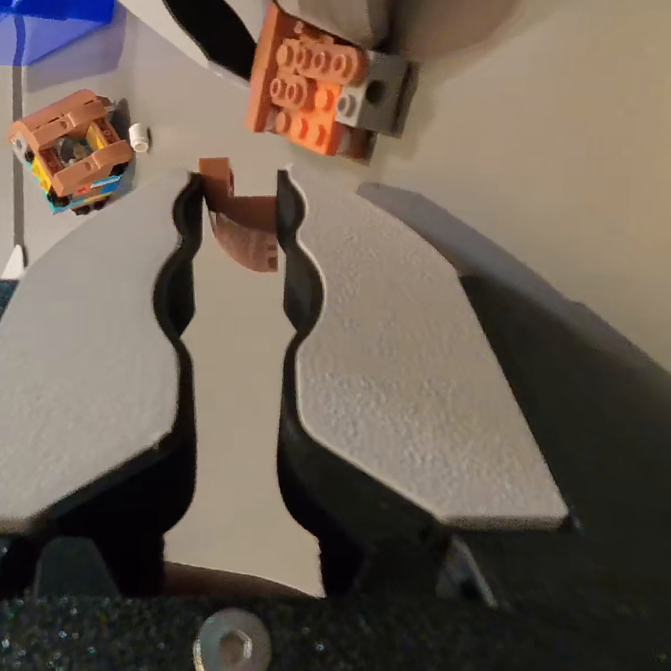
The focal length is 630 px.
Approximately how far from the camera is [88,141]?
0.275 metres

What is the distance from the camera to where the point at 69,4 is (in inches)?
10.70

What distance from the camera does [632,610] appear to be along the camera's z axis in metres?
0.066

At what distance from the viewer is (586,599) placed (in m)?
0.066

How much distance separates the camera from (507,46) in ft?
0.371

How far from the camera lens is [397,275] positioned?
0.322ft

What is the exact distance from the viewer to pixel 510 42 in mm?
113

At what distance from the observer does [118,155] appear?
26.6cm

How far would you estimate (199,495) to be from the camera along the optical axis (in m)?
0.220
